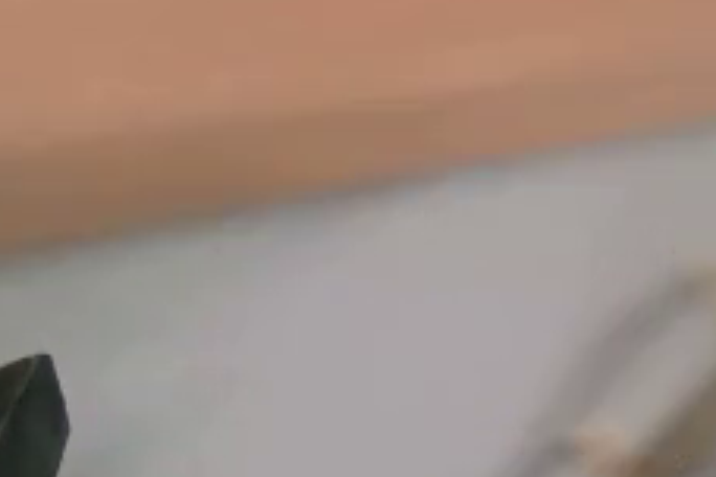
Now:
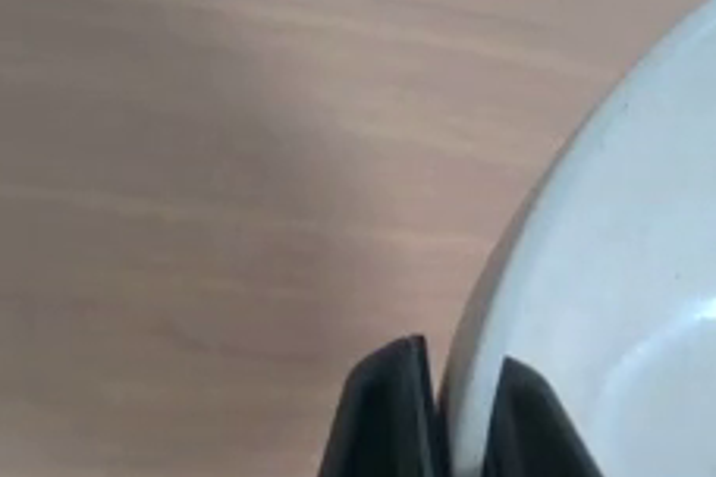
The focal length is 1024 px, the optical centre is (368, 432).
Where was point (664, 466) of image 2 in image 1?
out of view
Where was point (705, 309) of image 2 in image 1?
out of view
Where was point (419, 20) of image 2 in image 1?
out of view
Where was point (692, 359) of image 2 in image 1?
out of view
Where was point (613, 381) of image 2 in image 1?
out of view
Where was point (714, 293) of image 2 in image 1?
out of view
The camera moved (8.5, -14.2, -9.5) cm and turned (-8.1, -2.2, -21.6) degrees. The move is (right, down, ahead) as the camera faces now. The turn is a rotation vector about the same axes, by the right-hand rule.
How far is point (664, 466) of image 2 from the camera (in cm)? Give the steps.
Match in image 1: out of view, so can't triangulate
Depth by eye ≈ 16.4 cm
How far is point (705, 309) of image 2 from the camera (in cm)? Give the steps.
Match in image 1: out of view, so can't triangulate
Depth by eye ≈ 16.1 cm
